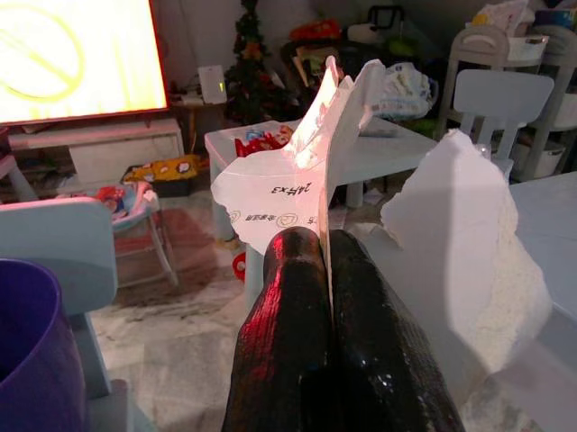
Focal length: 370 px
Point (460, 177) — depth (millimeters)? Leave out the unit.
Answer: 105
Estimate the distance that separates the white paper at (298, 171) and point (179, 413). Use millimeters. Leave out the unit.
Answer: 1004
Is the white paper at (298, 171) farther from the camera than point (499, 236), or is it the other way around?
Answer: white paper at (298, 171)
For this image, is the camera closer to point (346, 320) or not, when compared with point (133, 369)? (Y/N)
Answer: Y
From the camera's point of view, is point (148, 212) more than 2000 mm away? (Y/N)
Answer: N
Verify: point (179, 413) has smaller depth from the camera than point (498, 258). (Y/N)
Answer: N
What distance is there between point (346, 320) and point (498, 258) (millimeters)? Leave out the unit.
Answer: 52
